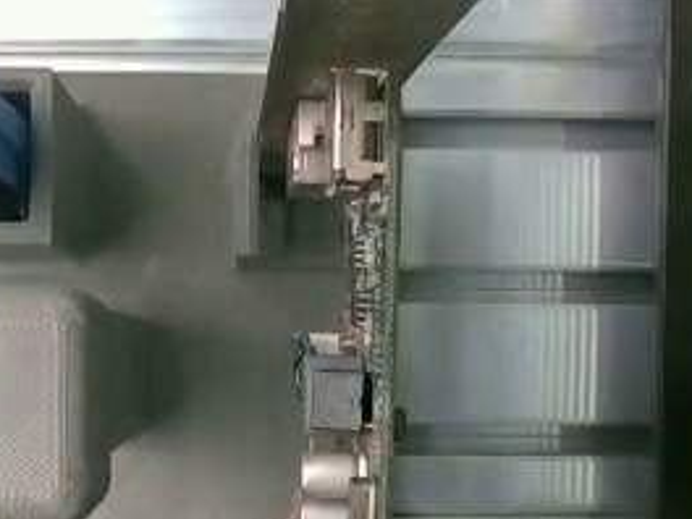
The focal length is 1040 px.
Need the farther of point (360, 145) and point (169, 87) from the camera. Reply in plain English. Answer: Point (169, 87) is the farther one.
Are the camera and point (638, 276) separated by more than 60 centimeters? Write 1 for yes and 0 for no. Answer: 0
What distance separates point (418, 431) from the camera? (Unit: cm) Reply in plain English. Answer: That's 26.9 centimeters.
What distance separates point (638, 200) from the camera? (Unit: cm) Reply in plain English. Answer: Somewhere near 27.8 centimeters.
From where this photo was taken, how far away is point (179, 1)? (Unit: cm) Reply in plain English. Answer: I'd say 27.3 centimeters.
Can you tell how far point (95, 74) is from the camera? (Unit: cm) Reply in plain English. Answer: Somewhere near 26.3 centimeters.
